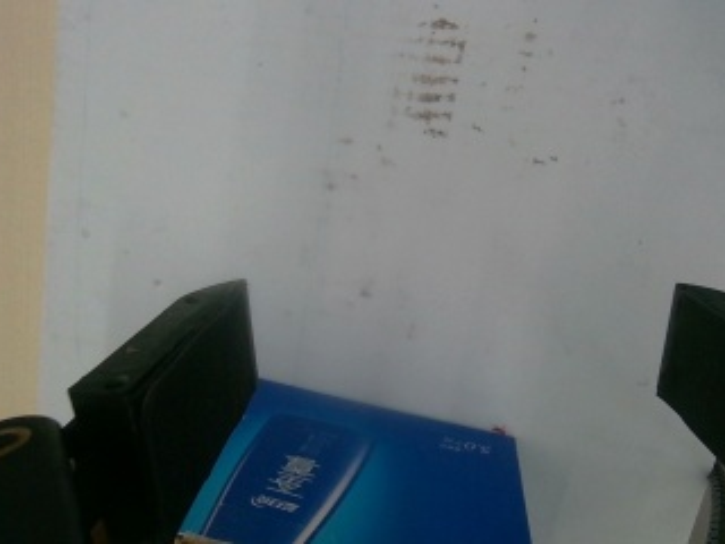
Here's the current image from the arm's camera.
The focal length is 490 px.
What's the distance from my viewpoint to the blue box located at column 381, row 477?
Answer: about 27.0 cm
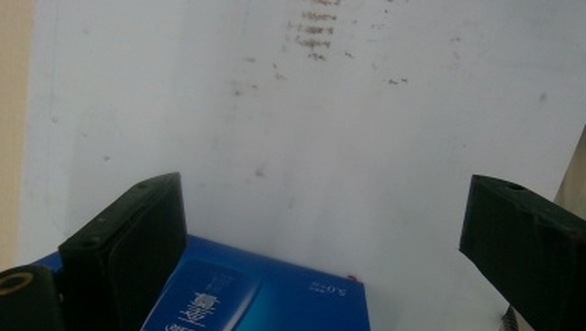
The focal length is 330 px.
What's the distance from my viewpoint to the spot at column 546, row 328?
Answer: about 6.8 cm
